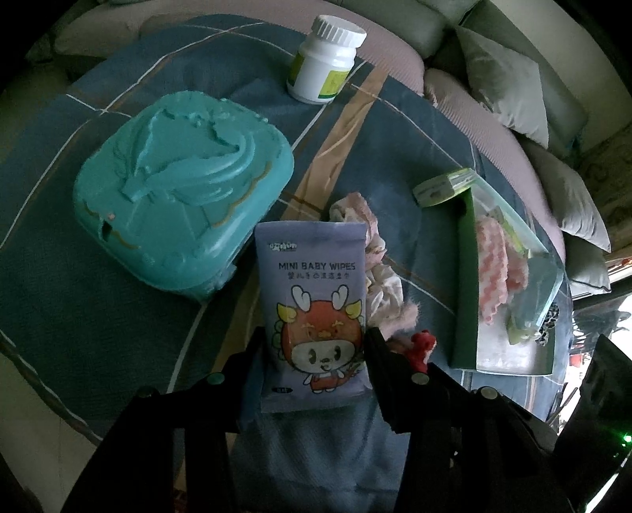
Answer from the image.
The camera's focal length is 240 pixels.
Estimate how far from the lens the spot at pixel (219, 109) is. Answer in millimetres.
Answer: 80mm
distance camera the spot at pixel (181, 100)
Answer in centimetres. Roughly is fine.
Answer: 7cm
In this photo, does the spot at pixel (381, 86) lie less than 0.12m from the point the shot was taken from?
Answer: no
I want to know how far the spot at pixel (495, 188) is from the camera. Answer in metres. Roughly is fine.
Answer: 0.31m
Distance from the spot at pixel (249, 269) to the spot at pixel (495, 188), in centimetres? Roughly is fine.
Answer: 40cm
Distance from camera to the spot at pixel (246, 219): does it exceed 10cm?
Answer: no
